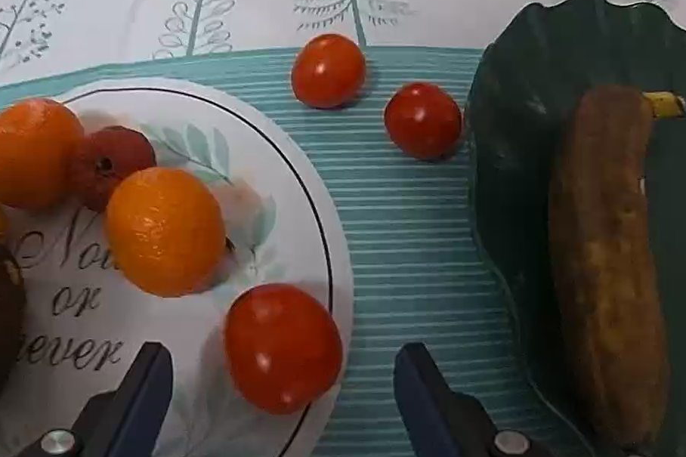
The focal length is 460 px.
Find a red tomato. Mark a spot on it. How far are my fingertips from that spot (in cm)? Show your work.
Where the fingertips would meet: pixel (286, 357), depth ≈ 12.9 cm
Red tomato: pixel (279, 336), depth ≈ 11.9 cm
Ahead = object depth - fingertip depth = 11.9 - 12.9 = -1.0 cm
Right of the fingertips ≈ -0.2 cm
Down from the fingertips ≈ -0.9 cm
Total distance = √(ahead² + right² + down²) = √((-1.0)² + (-0.2)² + (-0.9)²) = 1.4 cm
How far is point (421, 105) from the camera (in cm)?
15.1
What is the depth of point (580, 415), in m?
0.097
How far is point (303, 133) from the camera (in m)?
0.177
